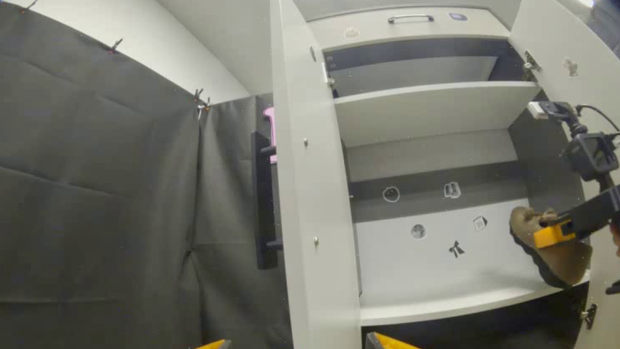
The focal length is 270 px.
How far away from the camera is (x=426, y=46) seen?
22.73 inches

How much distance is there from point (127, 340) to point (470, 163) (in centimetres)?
127.3

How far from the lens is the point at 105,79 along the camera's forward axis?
85.8cm

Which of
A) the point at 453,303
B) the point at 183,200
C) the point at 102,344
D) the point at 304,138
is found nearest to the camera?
the point at 304,138

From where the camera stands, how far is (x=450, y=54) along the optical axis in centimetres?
58.4

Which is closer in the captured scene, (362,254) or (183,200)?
(362,254)

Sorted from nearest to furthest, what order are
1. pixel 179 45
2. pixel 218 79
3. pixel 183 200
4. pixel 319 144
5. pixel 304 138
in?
pixel 304 138
pixel 319 144
pixel 183 200
pixel 179 45
pixel 218 79

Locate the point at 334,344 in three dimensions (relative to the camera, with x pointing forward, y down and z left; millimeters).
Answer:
(222, 195, -28)

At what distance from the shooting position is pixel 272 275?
101.4 cm

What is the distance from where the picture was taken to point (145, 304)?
2.367 feet

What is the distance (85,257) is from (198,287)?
52.2cm

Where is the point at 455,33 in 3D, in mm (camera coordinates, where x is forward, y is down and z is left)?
(505, -406, -359)

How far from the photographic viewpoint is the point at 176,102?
4.221 ft

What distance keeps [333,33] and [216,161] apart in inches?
35.82

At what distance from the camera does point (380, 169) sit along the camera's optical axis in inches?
29.55

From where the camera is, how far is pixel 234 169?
1.253 meters

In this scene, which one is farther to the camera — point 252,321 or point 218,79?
point 218,79

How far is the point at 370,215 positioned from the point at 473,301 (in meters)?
0.394

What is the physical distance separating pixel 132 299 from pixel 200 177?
72.9 cm

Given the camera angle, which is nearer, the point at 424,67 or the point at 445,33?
the point at 445,33

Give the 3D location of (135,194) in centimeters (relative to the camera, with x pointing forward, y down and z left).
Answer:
(88.8, 6.8, 68.0)

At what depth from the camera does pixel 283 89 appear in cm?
25.2

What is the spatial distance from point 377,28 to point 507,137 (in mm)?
502
